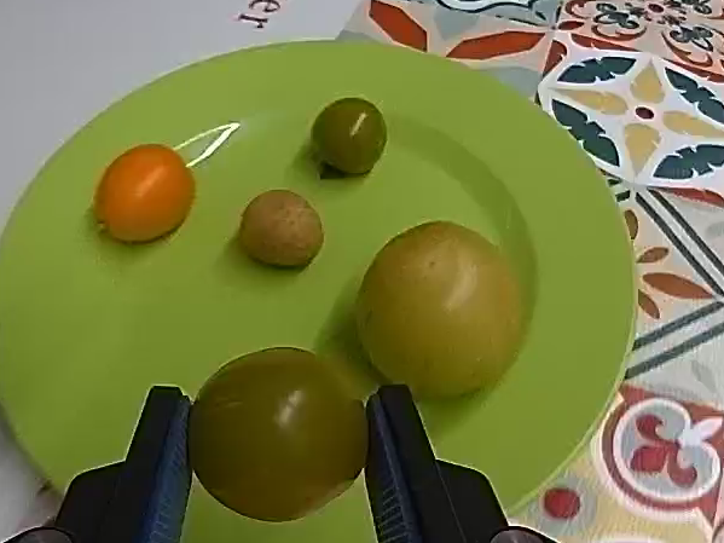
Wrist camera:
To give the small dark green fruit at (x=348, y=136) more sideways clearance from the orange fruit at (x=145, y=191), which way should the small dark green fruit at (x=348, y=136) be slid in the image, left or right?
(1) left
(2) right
2
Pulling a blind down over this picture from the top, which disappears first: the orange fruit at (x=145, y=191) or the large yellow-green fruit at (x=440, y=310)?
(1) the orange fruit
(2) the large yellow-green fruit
1
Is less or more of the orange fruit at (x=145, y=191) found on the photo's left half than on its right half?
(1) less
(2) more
2
